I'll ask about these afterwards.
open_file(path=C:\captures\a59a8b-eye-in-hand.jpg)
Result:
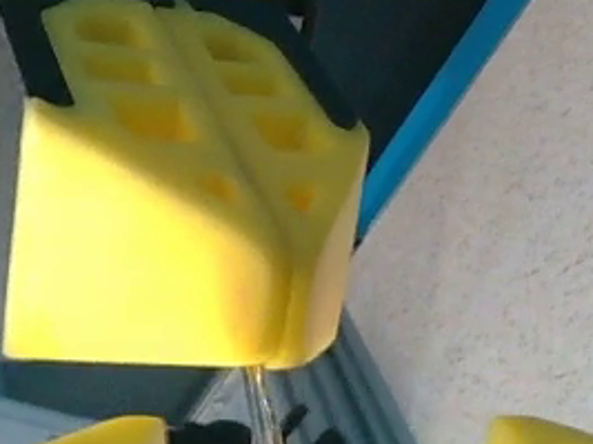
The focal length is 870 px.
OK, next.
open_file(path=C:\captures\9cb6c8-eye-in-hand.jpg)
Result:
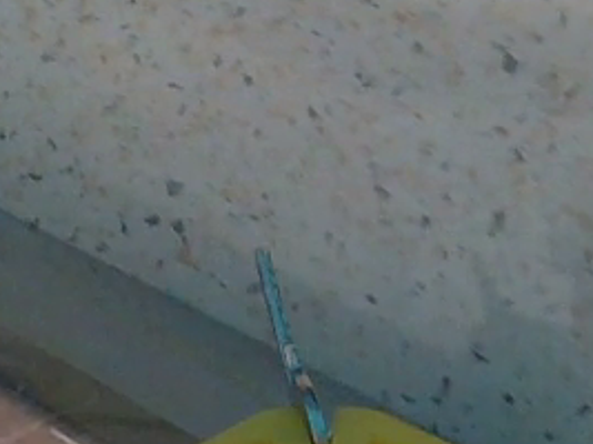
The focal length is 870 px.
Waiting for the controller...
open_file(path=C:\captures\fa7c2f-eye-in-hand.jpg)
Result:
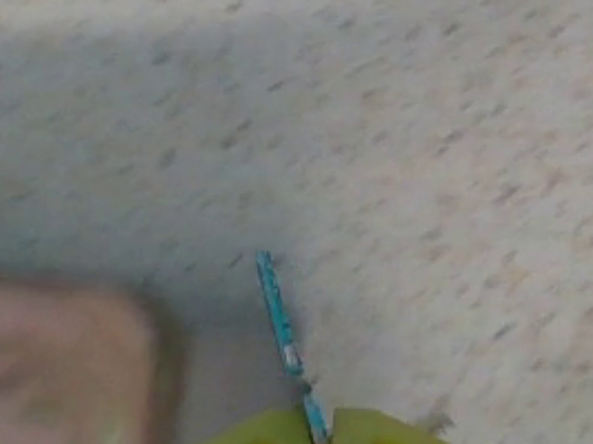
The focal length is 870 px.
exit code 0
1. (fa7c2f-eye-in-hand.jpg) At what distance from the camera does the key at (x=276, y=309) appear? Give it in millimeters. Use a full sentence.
The key at (x=276, y=309) appears at a camera distance of 239 mm.
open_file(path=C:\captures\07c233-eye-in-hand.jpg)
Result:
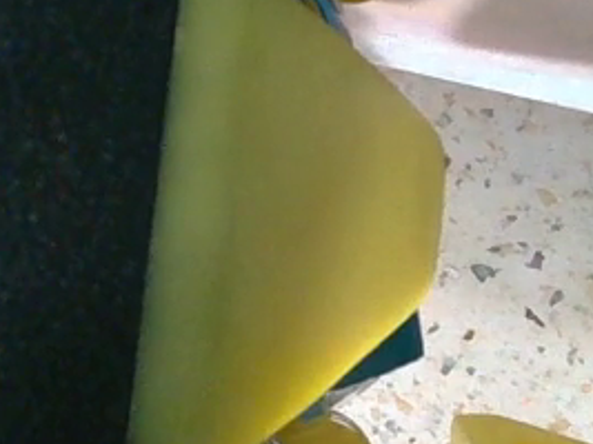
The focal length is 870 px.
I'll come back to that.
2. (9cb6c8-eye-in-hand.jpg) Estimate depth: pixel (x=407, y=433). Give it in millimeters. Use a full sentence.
Measured from the camera, pixel (x=407, y=433) is 86 mm away.
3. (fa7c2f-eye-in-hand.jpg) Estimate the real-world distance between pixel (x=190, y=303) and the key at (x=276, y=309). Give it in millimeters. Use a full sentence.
distance from pixel (x=190, y=303) to the key at (x=276, y=309) is roughly 30 mm
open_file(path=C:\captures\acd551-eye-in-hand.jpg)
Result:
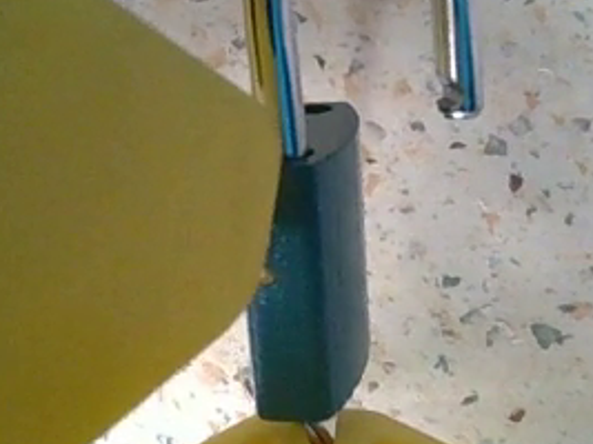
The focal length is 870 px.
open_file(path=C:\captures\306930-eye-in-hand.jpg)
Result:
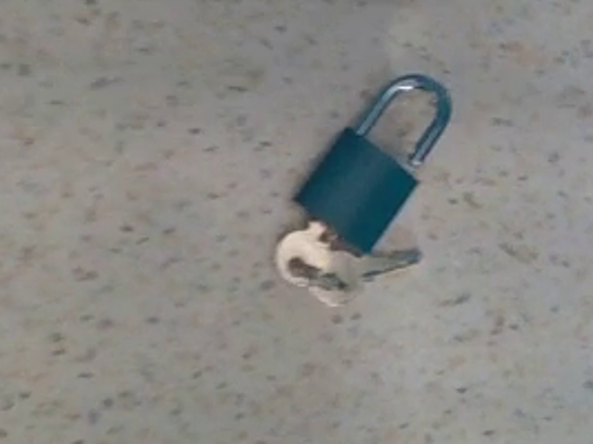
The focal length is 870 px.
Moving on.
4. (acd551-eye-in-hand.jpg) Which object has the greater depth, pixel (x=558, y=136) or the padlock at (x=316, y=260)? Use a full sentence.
Given pixel (x=558, y=136) and the padlock at (x=316, y=260), the farther one from the lens is pixel (x=558, y=136).
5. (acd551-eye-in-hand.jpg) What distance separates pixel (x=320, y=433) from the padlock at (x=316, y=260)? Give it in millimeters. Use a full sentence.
The real-world distance between pixel (x=320, y=433) and the padlock at (x=316, y=260) is approximately 18 mm.
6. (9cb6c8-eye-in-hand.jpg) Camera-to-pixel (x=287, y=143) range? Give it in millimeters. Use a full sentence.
Pixel (x=287, y=143) is at a depth of 188 mm.
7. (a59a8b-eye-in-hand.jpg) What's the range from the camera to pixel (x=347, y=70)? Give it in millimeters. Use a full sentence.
The range from the camera to pixel (x=347, y=70) is 782 mm.
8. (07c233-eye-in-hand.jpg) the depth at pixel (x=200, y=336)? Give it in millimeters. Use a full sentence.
Pixel (x=200, y=336) has a depth from the camera of 52 mm.
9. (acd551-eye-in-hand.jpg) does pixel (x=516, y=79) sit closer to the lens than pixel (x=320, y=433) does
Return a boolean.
False
